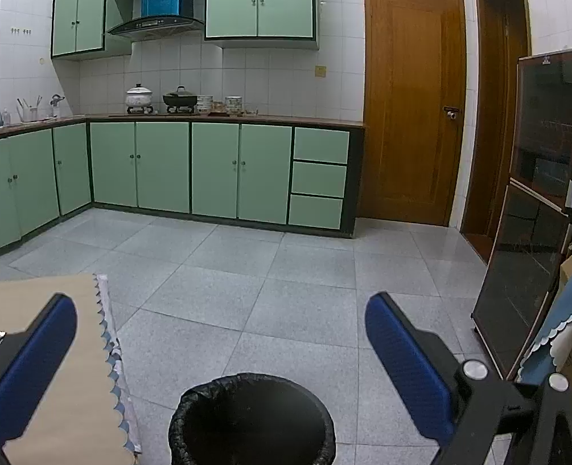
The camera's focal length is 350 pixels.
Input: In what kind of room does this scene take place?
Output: A kitchen
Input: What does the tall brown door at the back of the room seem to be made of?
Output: The door seems to be made of wood.
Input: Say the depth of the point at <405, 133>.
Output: Around 2.68 meters.
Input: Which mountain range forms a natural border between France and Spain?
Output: The Pyrenees
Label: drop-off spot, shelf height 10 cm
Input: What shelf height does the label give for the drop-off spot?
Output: The label gives a shelf height of 10 cm.
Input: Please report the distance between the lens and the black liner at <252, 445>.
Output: Around 0.82 meters.
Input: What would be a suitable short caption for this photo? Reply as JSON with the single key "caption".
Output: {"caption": "A tiled room with pale green cabinets, seen between two blue gripper fingers"}
